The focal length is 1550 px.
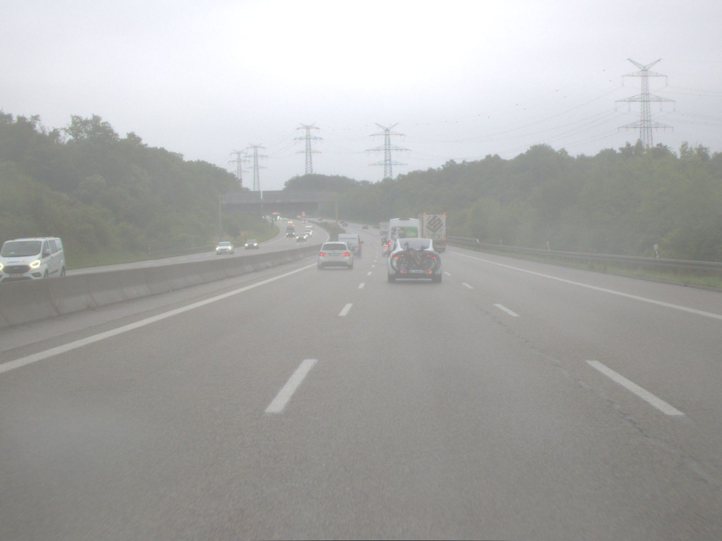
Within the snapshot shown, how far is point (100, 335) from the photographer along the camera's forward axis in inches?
961

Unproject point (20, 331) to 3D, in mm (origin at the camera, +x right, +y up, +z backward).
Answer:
(-5589, -1002, -25453)

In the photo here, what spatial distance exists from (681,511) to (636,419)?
4.59 m

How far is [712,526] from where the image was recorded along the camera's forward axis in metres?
8.39

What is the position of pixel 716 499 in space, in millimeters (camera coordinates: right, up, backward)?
(2095, -1339, -9098)

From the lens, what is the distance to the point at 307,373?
17.5 metres

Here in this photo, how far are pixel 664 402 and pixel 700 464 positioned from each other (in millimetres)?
3945

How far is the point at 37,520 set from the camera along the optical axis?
843cm

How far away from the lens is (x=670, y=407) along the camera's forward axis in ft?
46.1

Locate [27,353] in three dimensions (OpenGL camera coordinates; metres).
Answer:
(-4.40, -1.09, -20.45)

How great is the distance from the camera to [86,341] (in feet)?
76.7

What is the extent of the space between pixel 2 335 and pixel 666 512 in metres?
17.5

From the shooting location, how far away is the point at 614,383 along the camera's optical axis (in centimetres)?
1620

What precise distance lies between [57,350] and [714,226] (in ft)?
165

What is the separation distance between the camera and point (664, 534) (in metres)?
7.95

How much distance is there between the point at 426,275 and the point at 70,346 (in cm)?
3093

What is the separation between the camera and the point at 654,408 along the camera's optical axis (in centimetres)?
1417
